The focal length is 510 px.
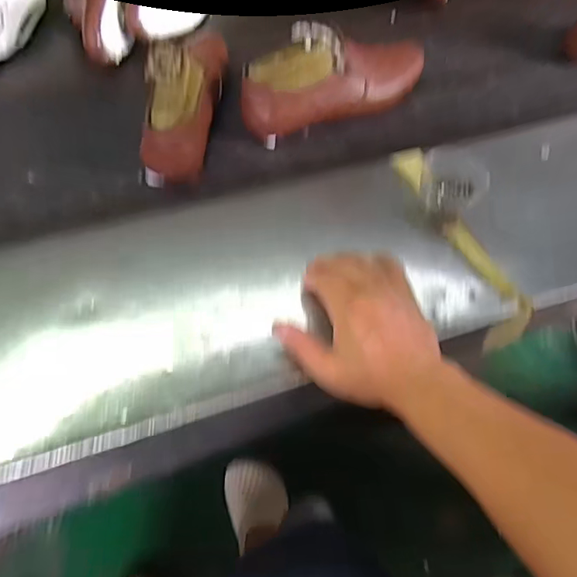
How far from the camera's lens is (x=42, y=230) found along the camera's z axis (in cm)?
54.5

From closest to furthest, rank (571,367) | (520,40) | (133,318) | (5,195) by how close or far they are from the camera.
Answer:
1. (133,318)
2. (5,195)
3. (520,40)
4. (571,367)

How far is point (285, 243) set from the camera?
0.502m

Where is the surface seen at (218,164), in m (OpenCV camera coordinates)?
(-0.087, -0.154, 0.626)

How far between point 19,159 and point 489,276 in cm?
56.4

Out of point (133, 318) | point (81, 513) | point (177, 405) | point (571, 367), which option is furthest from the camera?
point (571, 367)

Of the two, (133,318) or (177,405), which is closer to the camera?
(177,405)

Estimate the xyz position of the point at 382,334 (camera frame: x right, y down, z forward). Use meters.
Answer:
(0.070, 0.034, 0.374)

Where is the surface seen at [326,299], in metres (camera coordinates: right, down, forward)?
(0.031, 0.009, 0.404)

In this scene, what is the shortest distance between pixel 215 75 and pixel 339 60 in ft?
0.517

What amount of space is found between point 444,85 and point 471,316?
0.431m

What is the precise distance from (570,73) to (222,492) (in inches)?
36.95

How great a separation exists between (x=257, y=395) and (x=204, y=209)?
0.252 metres

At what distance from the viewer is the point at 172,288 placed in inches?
18.22

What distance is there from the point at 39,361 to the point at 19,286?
77mm

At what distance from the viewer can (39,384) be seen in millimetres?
399

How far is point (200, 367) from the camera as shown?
1.358 ft

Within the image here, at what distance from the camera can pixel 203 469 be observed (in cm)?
100.3

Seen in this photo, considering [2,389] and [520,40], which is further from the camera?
[520,40]

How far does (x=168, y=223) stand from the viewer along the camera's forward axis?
0.542 meters

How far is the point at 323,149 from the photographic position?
2.129ft

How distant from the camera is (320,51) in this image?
2.031 ft

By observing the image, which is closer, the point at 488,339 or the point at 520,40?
the point at 488,339
